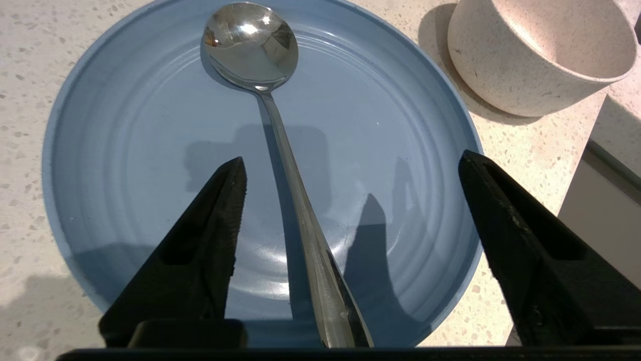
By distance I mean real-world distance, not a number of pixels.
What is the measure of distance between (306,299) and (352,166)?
7.3 centimetres

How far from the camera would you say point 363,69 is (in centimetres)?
20.0

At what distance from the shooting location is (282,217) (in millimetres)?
159

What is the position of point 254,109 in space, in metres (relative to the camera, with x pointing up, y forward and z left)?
(0.041, 0.177, 0.036)

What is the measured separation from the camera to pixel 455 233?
16.1 cm

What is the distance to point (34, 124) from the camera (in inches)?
5.95

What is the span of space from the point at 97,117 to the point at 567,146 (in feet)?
0.96

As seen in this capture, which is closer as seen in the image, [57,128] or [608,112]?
[57,128]

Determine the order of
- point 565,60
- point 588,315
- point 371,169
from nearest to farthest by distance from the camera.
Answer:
point 588,315, point 371,169, point 565,60

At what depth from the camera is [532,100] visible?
19.8 cm

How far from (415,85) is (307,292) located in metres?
0.13

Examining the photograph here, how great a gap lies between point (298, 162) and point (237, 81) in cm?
5.4

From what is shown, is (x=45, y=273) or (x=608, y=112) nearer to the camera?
(x=45, y=273)

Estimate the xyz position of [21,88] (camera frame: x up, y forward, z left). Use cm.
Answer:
(4.6, 15.6, 14.4)

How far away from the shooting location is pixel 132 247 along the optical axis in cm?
13.4

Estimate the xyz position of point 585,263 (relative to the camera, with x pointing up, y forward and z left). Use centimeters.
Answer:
(-2.0, 8.3, -6.8)

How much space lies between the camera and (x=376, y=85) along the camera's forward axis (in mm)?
197

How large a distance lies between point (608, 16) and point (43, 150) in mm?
340

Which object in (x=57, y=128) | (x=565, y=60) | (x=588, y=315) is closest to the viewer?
(x=588, y=315)

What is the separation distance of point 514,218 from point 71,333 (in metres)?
0.17

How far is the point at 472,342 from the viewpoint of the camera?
0.16 metres

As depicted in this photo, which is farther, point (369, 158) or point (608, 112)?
point (608, 112)

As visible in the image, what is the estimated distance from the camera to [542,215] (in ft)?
0.32
